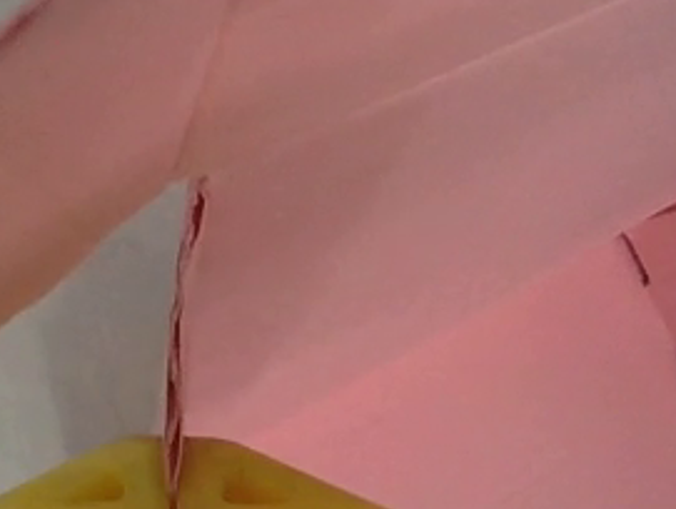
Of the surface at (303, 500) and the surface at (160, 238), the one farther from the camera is the surface at (160, 238).
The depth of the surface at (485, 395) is 237 mm.
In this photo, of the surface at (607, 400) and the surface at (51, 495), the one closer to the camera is the surface at (51, 495).
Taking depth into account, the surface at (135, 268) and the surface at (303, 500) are 144 mm apart.
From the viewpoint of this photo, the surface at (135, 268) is 217 mm away.
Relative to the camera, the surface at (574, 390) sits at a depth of 247 mm.
